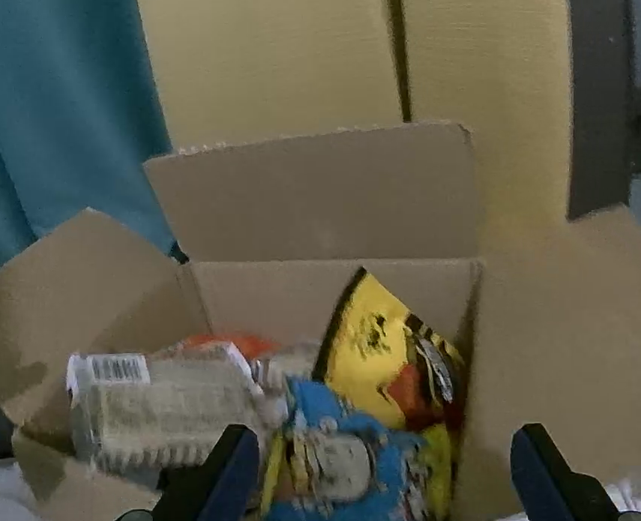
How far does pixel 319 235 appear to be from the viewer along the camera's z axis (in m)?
0.36

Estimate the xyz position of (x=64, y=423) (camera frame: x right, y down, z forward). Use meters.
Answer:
(-0.187, 0.108, 0.279)

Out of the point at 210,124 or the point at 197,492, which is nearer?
the point at 197,492

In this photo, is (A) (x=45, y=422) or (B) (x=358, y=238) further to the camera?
(B) (x=358, y=238)

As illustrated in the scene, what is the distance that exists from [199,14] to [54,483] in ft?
1.04

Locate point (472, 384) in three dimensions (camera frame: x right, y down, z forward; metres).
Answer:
(0.076, 0.062, 0.216)

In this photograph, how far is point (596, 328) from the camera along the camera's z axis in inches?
7.43

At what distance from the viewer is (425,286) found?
1.168 feet

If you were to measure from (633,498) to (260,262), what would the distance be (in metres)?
0.35

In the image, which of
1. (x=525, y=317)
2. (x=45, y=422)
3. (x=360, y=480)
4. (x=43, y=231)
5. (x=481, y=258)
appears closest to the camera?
(x=360, y=480)

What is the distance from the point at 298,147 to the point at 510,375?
0.21 meters

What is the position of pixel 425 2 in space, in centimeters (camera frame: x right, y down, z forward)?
(5.5, -15.3, 23.5)

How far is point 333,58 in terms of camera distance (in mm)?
278

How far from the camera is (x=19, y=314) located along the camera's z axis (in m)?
0.30

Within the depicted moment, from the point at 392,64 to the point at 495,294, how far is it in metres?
0.16

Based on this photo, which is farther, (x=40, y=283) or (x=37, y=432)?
(x=40, y=283)

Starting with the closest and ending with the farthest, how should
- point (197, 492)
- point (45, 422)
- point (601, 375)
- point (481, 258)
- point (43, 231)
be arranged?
point (197, 492) < point (601, 375) < point (45, 422) < point (481, 258) < point (43, 231)

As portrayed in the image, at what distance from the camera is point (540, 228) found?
295 mm

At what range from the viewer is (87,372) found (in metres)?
0.26

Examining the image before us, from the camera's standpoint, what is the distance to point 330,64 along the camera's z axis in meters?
0.28

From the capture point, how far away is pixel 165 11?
11.64 inches

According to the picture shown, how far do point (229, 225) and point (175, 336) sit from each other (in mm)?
115

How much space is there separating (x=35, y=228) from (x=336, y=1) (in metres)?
0.36
